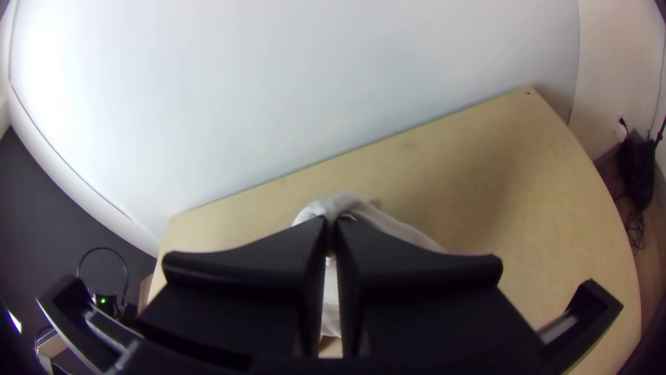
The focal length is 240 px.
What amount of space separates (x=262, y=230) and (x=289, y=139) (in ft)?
0.690

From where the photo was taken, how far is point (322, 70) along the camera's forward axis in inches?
16.37

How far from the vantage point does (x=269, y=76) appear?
419 millimetres

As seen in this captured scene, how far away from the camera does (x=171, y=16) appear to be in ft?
1.006

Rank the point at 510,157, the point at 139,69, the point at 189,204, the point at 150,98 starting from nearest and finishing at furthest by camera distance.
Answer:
the point at 510,157 → the point at 139,69 → the point at 150,98 → the point at 189,204

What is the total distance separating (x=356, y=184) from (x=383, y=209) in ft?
0.270

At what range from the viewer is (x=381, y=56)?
39.5 cm

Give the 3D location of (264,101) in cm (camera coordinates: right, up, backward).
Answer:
(-13.4, 11.5, -45.6)

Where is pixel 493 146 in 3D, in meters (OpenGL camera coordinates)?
(0.273, 0.021, -0.336)

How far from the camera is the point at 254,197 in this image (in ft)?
1.880

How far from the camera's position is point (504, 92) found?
42.7 centimetres

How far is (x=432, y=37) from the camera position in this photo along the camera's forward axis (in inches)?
14.27

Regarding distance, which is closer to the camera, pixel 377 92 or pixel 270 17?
pixel 270 17

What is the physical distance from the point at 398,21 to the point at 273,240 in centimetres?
40.4

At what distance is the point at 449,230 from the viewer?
0.987 ft

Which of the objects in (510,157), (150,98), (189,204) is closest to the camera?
(510,157)

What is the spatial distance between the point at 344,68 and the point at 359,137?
16.4 cm

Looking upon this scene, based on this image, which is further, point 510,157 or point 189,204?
point 189,204

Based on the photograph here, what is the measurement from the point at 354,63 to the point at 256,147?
29.4 centimetres

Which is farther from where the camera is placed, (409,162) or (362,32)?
(409,162)

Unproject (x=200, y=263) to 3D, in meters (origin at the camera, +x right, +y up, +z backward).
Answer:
(-0.025, -0.020, -0.038)

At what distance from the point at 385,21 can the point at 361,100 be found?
0.165 meters

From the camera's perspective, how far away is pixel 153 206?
0.731m
